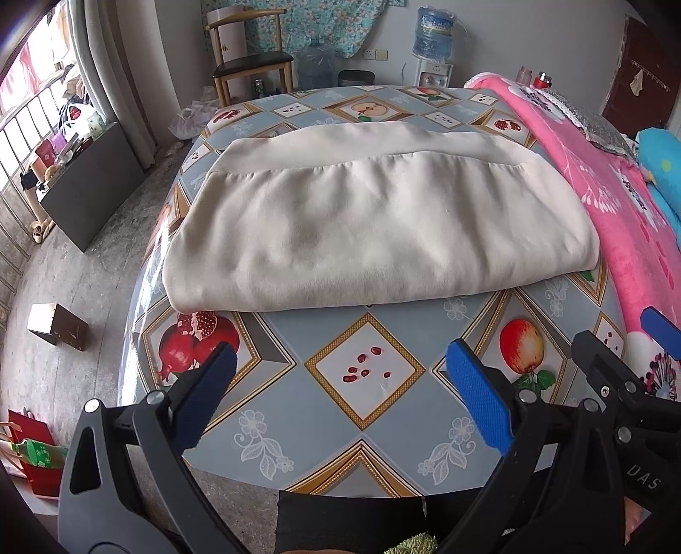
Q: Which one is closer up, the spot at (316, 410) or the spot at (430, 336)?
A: the spot at (316, 410)
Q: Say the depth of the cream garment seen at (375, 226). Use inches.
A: 9.0 inches
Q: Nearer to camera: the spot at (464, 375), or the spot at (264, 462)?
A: the spot at (464, 375)
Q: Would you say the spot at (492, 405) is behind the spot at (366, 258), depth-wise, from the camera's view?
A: no
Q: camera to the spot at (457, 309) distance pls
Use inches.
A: 8.4 inches
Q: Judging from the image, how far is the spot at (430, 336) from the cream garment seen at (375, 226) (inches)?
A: 4.2 inches
